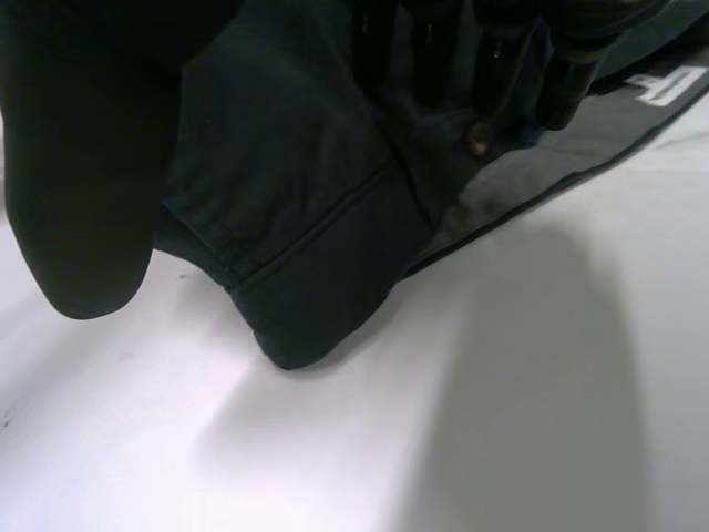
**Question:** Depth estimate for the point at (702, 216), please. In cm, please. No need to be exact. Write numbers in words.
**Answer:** Eighteen centimetres

